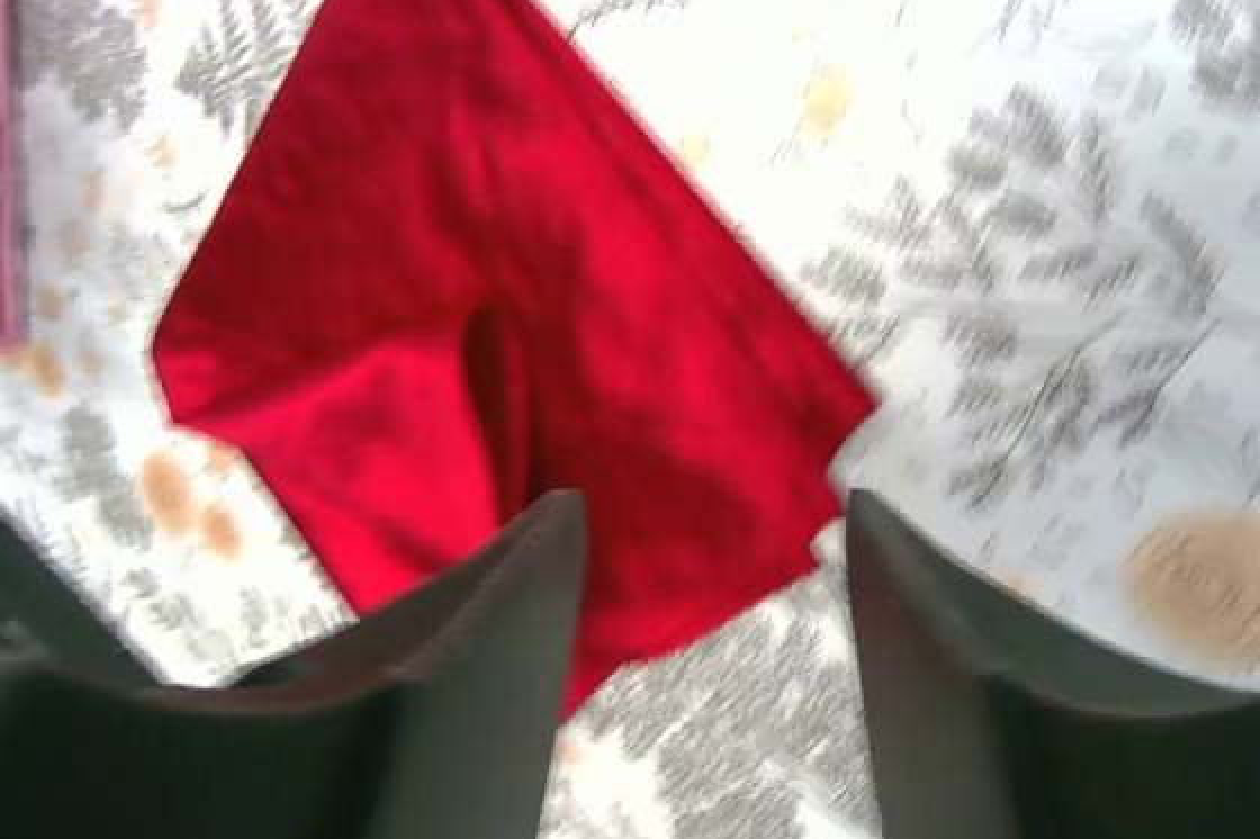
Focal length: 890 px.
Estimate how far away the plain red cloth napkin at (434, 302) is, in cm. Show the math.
True size ≈ 24.6 cm
Edges: (267, 111), (716, 627)
Size in pixels = √((716 - 267)² + (627 - 111)²) = 684 px
Depth = focal length · true size / size in pixels = 890 · 24.6 / 684 = 32.0 cm
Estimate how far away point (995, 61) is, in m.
0.211
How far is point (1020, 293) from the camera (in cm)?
21.9
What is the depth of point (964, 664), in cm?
7.7
